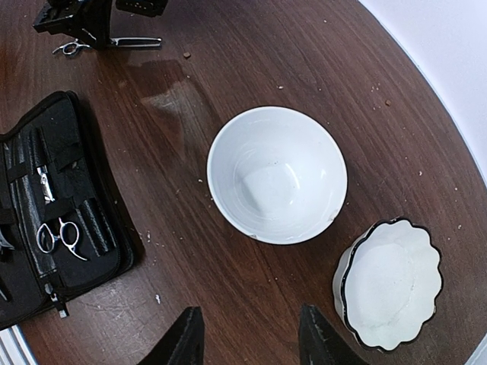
[request] If the wrist camera were remounted upside down, on which side of the scissors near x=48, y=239 would the gripper show up in its photos, right or left?
[reply] left
[request] If a hook dragged the scissors horizontally until it reached the nearer side edge of the picture, would it move left or right?
[reply] left
